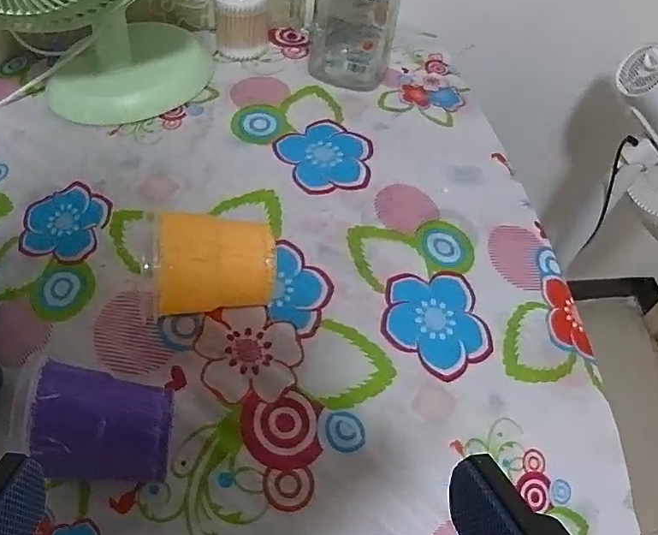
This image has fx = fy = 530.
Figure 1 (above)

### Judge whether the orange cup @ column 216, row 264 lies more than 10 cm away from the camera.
Yep

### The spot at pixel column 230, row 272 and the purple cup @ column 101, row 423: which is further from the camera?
spot at pixel column 230, row 272

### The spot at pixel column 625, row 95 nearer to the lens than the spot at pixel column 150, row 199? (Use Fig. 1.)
Nope

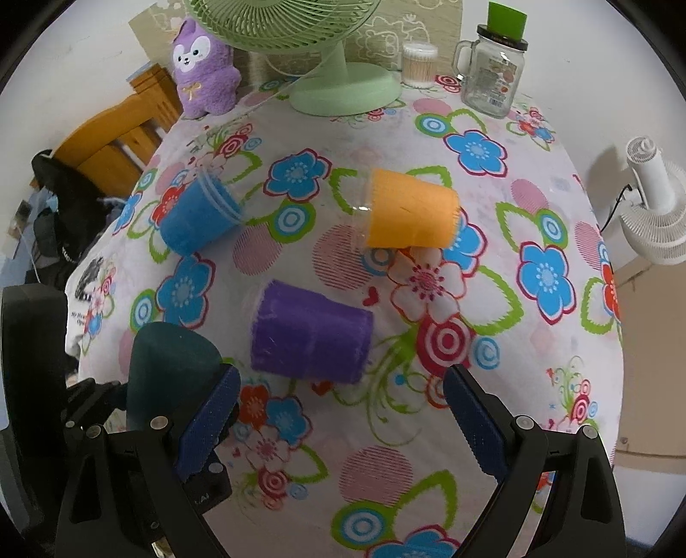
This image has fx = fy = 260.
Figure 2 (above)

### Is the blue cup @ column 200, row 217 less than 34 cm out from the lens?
Yep

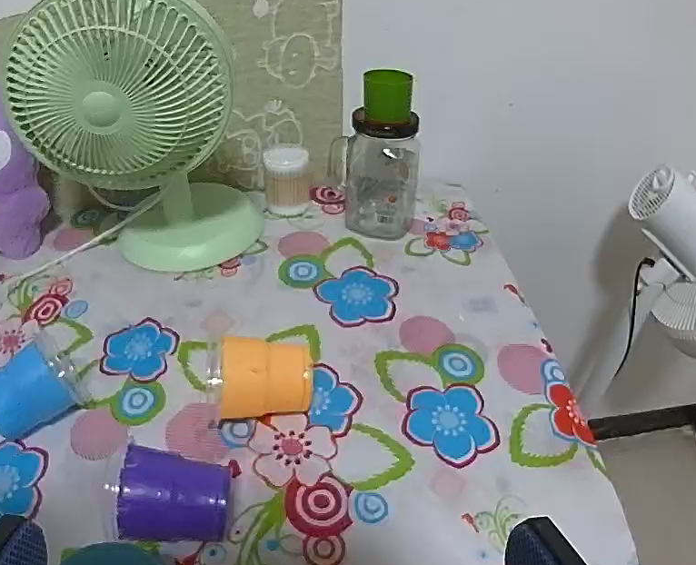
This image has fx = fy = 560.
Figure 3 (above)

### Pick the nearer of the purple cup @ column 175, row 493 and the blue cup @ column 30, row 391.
purple cup

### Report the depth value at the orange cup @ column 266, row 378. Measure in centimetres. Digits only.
40.8

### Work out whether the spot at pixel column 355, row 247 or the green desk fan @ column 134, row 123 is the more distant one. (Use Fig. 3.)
spot at pixel column 355, row 247

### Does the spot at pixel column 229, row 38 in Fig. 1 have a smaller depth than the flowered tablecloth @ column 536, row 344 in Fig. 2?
Nope

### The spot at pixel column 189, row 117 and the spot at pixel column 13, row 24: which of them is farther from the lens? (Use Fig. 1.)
spot at pixel column 189, row 117

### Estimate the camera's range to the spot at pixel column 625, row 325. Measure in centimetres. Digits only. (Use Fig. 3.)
81.9

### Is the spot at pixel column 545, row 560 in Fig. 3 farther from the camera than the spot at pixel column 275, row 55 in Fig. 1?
Nope

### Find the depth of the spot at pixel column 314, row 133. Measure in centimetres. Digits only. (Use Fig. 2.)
29.7

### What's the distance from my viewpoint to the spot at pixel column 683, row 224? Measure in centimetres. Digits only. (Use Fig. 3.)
65.3

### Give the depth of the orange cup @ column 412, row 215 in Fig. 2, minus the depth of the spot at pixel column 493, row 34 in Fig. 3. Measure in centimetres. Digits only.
-48.0

